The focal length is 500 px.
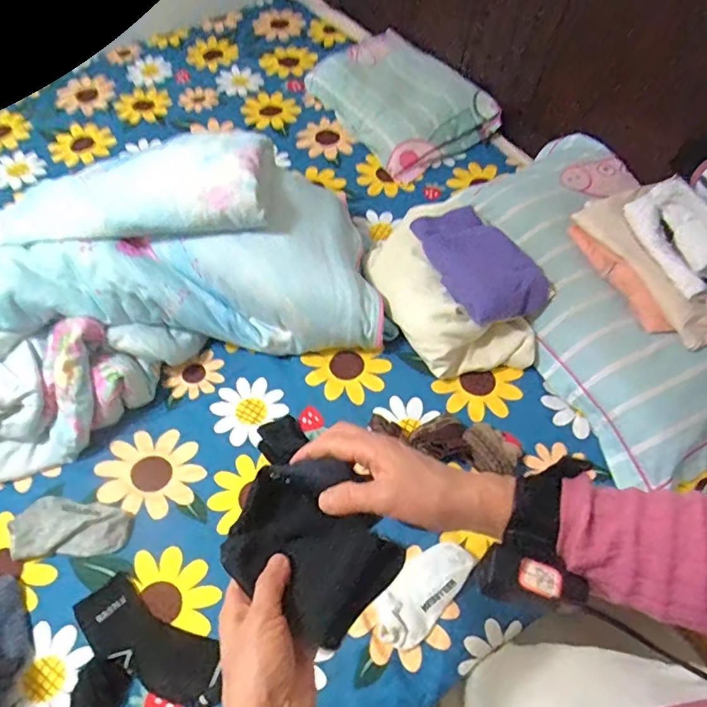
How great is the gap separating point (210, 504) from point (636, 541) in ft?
2.072

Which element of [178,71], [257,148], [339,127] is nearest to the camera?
[257,148]

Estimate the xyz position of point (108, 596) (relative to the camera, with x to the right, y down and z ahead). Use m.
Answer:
(-0.351, 0.349, 0.715)

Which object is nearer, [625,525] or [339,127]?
[625,525]

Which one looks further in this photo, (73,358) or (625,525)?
(73,358)

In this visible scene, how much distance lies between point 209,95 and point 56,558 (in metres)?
1.272

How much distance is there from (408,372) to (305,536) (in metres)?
0.549

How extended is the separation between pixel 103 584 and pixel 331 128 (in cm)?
118.3

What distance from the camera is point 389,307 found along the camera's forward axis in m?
0.927

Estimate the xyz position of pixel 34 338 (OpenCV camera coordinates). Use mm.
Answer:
(-542, -25, 847)

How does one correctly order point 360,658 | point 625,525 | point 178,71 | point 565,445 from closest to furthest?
point 625,525 → point 360,658 → point 565,445 → point 178,71

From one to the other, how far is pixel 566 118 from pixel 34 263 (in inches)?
42.94

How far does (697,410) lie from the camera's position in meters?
0.774

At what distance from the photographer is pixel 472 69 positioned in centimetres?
130.4

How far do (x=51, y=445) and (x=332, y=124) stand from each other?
3.465ft

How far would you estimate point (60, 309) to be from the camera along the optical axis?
81.3 centimetres

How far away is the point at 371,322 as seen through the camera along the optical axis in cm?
87.9

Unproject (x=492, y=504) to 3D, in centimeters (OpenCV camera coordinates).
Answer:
(9.9, 10.7, 35.5)

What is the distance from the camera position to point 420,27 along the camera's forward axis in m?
1.435

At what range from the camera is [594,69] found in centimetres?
92.5

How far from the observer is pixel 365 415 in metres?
0.884

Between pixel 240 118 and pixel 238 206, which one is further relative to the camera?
pixel 240 118

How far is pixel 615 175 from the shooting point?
1.027m
